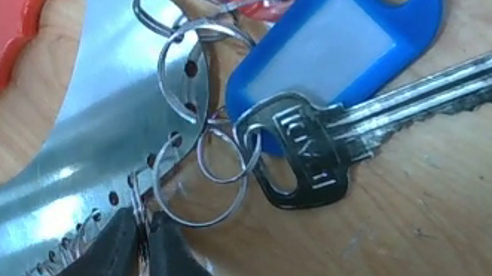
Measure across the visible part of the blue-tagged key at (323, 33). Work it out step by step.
Real size ~ 2.3 cm
Opposite edges: (293, 3), (380, 90)
Size in the image = sqrt((380 - 293)**2 + (90 - 3)**2) = 123 px
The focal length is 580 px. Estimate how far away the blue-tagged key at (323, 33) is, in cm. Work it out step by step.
Depth = focal length * real size / size in the image = 580 * 2.3 / 123 = 10.8 cm
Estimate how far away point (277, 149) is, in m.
0.119
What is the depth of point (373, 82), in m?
0.104
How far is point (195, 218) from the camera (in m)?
0.145
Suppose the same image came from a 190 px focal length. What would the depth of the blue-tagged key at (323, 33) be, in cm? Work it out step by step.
Depth = focal length * real size / size in the image = 190 * 2.3 / 123 = 3.6 cm
